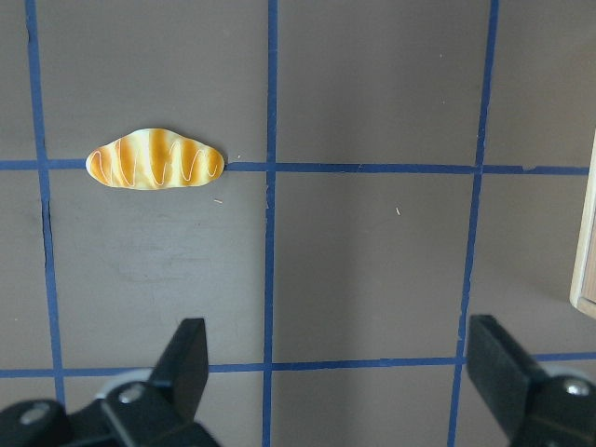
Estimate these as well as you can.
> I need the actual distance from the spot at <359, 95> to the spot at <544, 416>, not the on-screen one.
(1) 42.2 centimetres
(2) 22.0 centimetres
(1) 42.2 centimetres
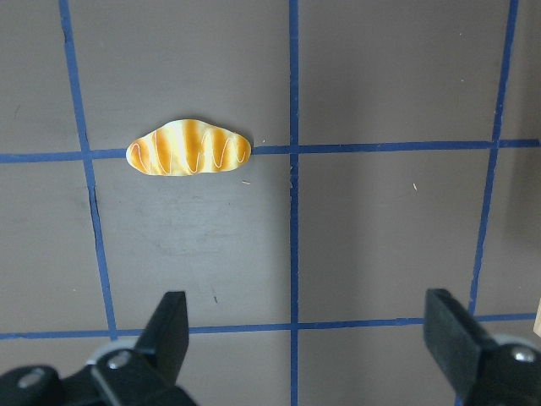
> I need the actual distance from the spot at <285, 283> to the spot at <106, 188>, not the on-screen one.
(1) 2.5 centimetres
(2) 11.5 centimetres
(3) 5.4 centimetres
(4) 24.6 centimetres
(4) 24.6 centimetres
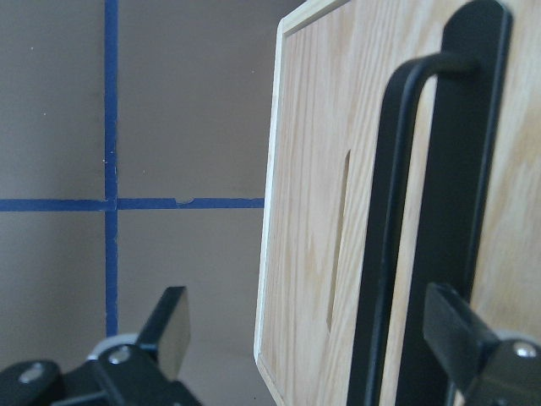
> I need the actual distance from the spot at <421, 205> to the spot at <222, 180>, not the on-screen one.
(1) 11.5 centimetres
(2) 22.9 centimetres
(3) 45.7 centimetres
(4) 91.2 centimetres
(2) 22.9 centimetres
